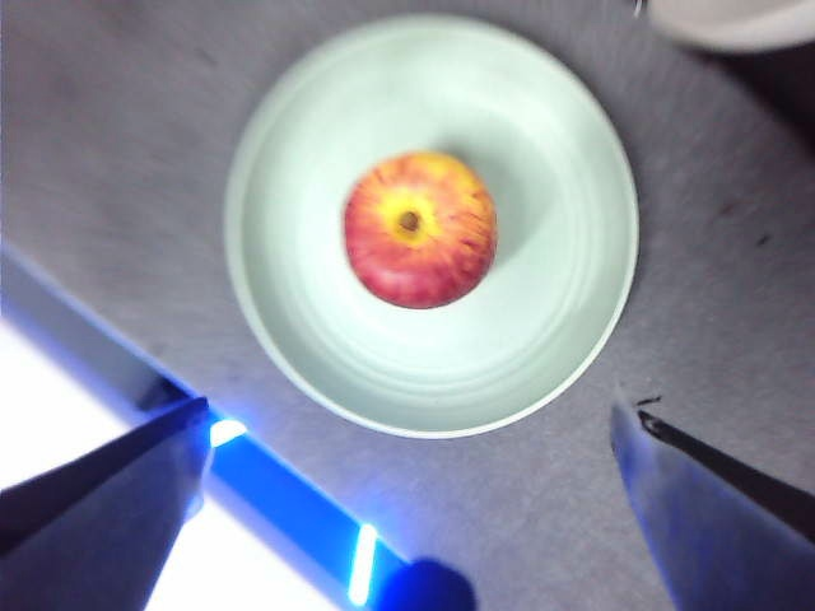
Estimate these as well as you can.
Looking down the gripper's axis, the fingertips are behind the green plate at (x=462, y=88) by 19.2 cm.
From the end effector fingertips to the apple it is 12.1 cm.
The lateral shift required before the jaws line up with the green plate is 2.3 cm right.
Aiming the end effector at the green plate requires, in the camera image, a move up.
